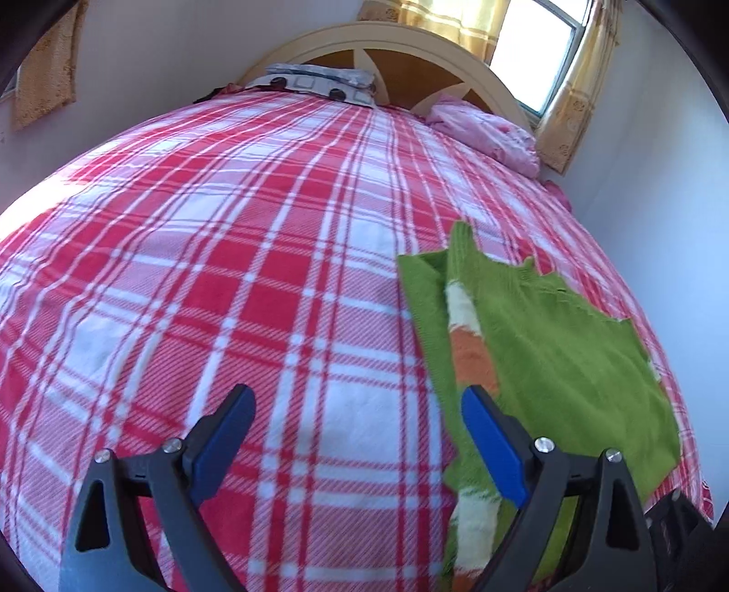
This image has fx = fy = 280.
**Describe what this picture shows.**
A green garment with white and orange bands lies on a bed with a red and white plaid cover, with pillows and a curved headboard at the far end and gripper fingers in the foreground.

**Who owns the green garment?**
The photo can't tell us who owns it.

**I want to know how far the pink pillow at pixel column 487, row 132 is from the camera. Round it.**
94 cm.

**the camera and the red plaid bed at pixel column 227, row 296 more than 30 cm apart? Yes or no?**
No.

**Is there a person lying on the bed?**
No, nobody is on it.

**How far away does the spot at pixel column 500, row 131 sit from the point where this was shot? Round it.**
96 cm.

